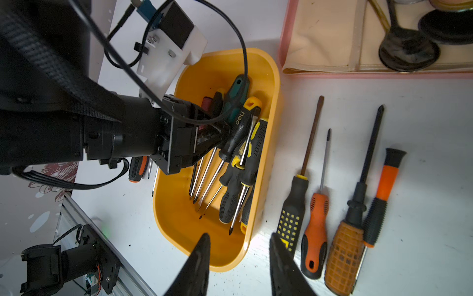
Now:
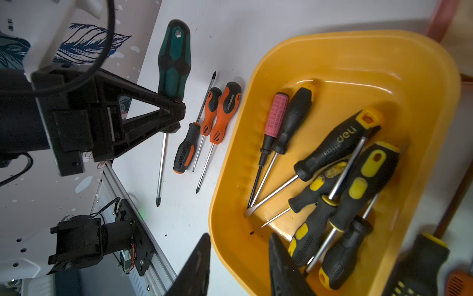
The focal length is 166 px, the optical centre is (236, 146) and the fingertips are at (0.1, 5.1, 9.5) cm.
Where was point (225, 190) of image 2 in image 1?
[167, 180]
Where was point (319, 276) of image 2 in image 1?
[240, 228]
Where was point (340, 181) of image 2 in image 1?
[245, 151]
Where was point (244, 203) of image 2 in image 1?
[188, 191]
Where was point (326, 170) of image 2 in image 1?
[238, 149]
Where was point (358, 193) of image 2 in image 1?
[251, 154]
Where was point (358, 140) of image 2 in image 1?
[249, 120]
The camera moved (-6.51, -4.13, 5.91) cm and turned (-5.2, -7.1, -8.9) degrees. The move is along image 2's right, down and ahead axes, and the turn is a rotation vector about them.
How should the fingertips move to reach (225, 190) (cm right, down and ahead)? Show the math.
In image 1: (167, 180)
Lens distortion: small
Without the rotation = (167, 180) rotated by (5.2, 7.1, 8.9) degrees = (188, 155)
Shift in x = 188 - 225 = -37 px
Pixels from centre = 188 - 236 = -48 px
Depth = (focal length · move right - pixels from centre · move ahead) / shift = (166 · (-6.51) - (-48) · 5.91) / (-37) = (-1080.66 - (-283.68)) / (-37) = -796.98 / (-37) = 21.5 cm
Right of the camera ≈ -1.5 cm
Down from the camera ≈ 5.2 cm
Offset = (right, down, depth) - fingertips = (-1.5, 5.2, 21.5) - (0.1, 5.1, 9.5) = (-1.6, 0.1, 12.0) cm
Between the fingers? no
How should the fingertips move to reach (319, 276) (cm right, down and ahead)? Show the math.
In image 1: (240, 228)
Lens distortion: small
Without the rotation = (240, 228) rotated by (5.2, 7.1, 8.9) degrees = (249, 212)
Shift in x = 249 - 319 = -70 px
Pixels from centre = 249 - 236 = 13 px
Depth = (focal length · move right - pixels from centre · move ahead) / shift = (166 · (-6.51) - 13 · 5.91) / (-70) = (-1080.66 - 76.83) / (-70) = -1157.49 / (-70) = 16.5 cm
Right of the camera ≈ 8.2 cm
Down from the camera ≈ 12.0 cm
Offset = (right, down, depth) - fingertips = (8.2, 12.0, 16.5) - (0.1, 5.1, 9.5) = (8.1, 6.9, 7.0) cm
Between the fingers? no
